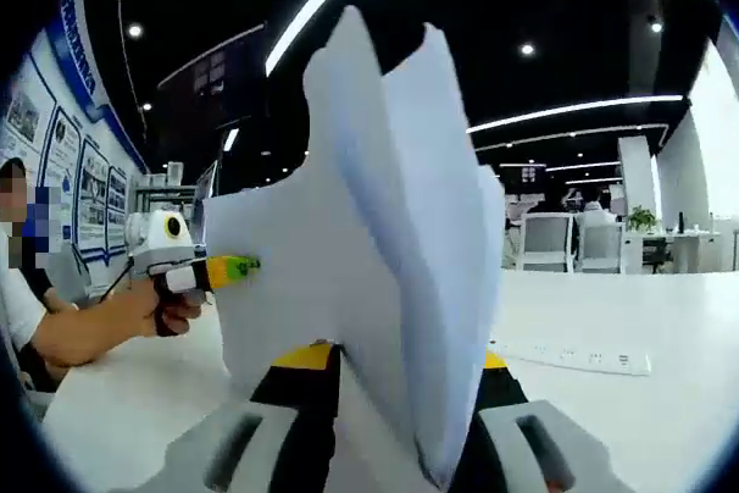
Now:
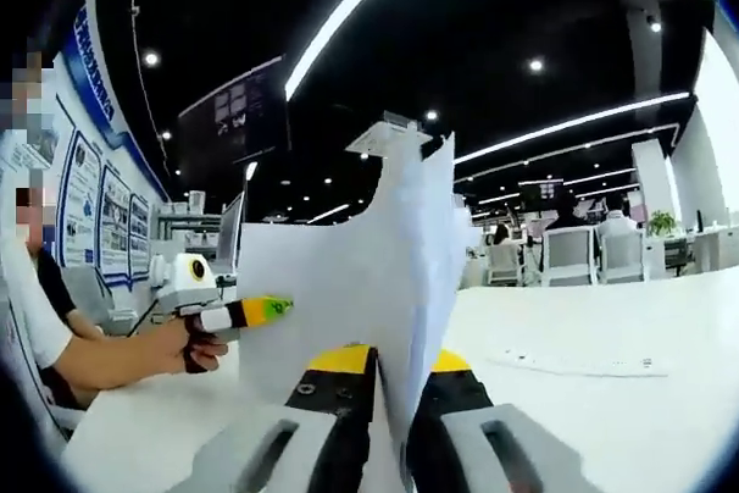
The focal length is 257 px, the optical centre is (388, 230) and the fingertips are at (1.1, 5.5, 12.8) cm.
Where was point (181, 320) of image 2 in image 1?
[150, 280]
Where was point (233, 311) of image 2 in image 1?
[197, 271]
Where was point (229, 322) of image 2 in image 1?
[194, 283]
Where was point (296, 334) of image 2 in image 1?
[269, 300]
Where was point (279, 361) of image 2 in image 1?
[254, 330]
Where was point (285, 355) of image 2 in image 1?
[260, 323]
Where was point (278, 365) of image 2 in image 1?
[253, 335]
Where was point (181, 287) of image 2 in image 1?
[155, 245]
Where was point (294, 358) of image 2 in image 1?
[269, 326]
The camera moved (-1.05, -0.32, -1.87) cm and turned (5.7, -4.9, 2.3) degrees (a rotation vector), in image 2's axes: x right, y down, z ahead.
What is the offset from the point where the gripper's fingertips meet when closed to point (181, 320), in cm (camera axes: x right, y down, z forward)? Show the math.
Match in image 1: (150, 280)
Lens distortion: too large to triangulate
Depth ≈ 21.0 cm
Right of the camera ≈ -23.8 cm
Down from the camera ≈ 10.3 cm
Offset = (right, down, depth) − fingertips = (-23.8, 10.3, 21.0) − (1.1, 5.5, 12.8) = (-24.9, 4.8, 8.2) cm
Would closing now pinch that exact spot? no
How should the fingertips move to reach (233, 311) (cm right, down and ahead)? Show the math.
Match in image 1: (197, 271)
Lens distortion: too large to triangulate
Depth ≈ 22.0 cm
Right of the camera ≈ -15.9 cm
Down from the camera ≈ 8.4 cm
Offset = (right, down, depth) − fingertips = (-15.9, 8.4, 22.0) − (1.1, 5.5, 12.8) = (-17.0, 2.9, 9.2) cm
Would closing now pinch that exact spot? no
